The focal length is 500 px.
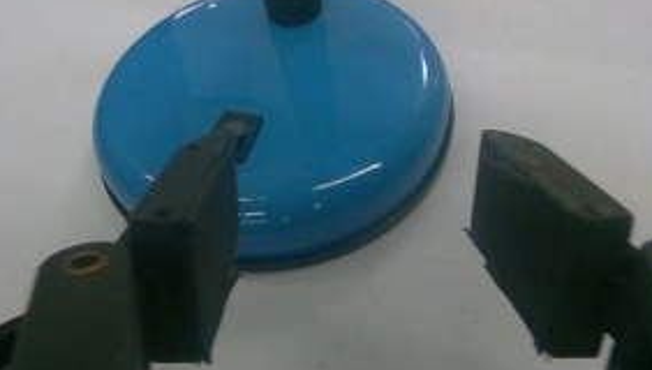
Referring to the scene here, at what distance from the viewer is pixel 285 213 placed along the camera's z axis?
16.1 centimetres

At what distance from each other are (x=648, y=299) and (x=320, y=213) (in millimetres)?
105

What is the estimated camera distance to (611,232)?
7.5 cm

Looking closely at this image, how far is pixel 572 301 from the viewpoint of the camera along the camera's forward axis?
0.079 meters

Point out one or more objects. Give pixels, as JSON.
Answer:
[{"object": "small black switch", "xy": [241, 126]}]

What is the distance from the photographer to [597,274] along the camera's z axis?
7.7 cm

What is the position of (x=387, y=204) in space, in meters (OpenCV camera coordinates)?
(0.021, 0.007, 0.170)

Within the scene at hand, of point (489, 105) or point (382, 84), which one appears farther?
point (489, 105)

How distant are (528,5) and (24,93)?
24.6 centimetres

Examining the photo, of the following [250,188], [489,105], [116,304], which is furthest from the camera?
[489,105]

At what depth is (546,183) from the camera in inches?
3.29

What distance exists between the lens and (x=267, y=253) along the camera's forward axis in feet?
0.544

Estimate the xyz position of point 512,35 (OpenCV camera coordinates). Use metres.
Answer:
(0.086, -0.069, 0.232)

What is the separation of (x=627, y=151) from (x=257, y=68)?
0.144 metres

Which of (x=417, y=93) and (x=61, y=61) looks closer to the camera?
(x=417, y=93)

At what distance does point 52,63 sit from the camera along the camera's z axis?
247 millimetres

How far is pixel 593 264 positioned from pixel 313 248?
3.99 inches

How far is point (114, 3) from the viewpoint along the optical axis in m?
0.274
